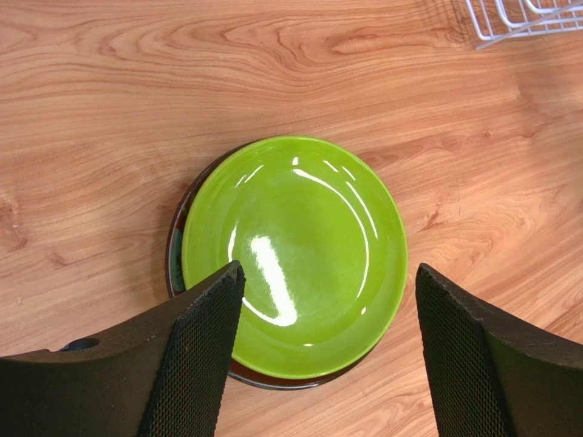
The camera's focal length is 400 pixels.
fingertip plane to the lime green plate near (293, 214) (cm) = 9.0
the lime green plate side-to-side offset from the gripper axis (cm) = left: 2.4
